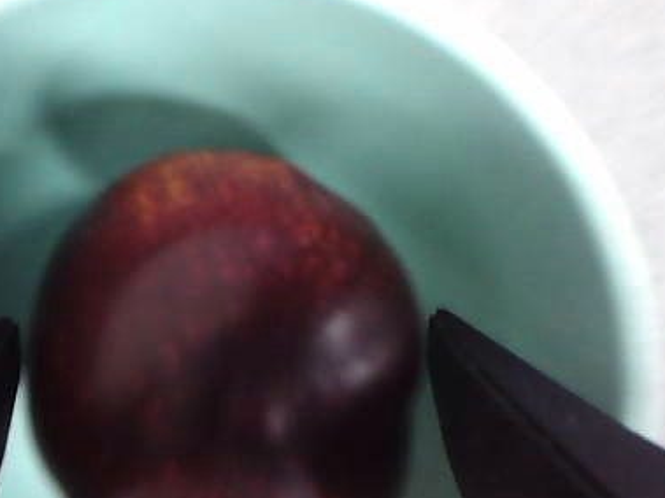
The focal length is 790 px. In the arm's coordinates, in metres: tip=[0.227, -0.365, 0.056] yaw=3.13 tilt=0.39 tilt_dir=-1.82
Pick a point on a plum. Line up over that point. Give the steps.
Plum: pixel (223, 358)
Going straight down, the gripper lands at: (233, 337)
Offset right in the picture ≈ -0.003 m
Offset up in the picture ≈ 0.004 m
Picture right, in the arm's axes = (cos(yaw), sin(yaw)) = (cos(3.13), sin(3.13)) = (-1.000, 0.012)
Picture up, in the arm's axes = (-sin(yaw), cos(yaw)) = (-0.012, -1.000)
Move = offset right × picture right + offset up × picture up = -0.003 × (-1.000, 0.012) + 0.004 × (-0.012, -1.000) = (0.003, -0.004) m
Goal = tip + move = (0.227, -0.365) + (0.003, -0.004) = (0.230, -0.369) m
Length of the move = √(0.003² + (-0.004)²) = 0.005 m
Lined up before the move (within 0.02 m)? 0.005 < 0.02, so yes
